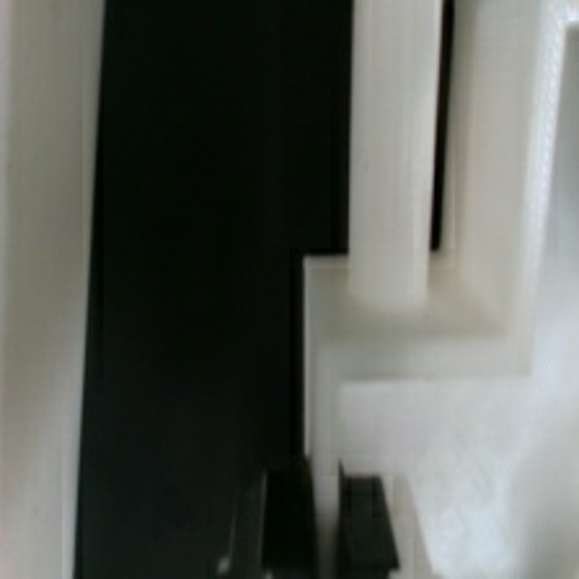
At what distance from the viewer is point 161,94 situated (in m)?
0.09

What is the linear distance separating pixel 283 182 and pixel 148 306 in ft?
0.11

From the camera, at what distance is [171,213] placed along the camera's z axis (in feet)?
0.29

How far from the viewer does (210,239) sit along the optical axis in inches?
3.57

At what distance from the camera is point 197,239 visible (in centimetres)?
9.1

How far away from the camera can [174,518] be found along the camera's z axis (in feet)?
0.33

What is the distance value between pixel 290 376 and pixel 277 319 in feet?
0.04

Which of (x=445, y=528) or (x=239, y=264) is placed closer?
(x=239, y=264)

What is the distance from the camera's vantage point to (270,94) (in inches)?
3.38

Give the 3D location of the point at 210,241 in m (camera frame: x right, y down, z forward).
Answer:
(-0.018, -0.005, 0.091)

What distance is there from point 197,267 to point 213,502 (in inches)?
1.35

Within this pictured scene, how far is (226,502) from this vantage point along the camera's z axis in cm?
10.2

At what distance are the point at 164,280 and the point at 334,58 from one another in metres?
0.05

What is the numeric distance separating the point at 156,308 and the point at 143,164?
1.8 cm

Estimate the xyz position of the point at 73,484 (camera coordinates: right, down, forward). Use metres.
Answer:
(-0.061, 0.031, 0.113)

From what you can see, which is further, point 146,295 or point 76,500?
point 76,500

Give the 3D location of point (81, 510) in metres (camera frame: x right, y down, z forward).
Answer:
(-0.059, 0.035, 0.113)

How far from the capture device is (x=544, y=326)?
10.9 cm

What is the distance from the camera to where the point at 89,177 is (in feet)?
0.33
